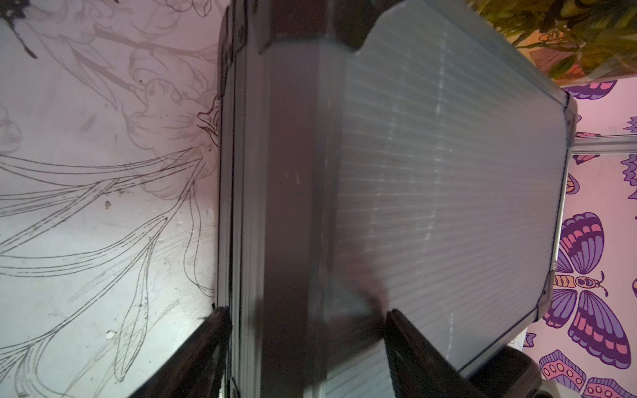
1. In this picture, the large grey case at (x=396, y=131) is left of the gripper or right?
Right.
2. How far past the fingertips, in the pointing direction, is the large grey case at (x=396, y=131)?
25 mm.
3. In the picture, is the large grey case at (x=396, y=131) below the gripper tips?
No.
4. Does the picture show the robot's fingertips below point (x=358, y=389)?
No.
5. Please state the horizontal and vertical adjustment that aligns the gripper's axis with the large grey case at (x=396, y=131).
34 mm right and 69 mm up.
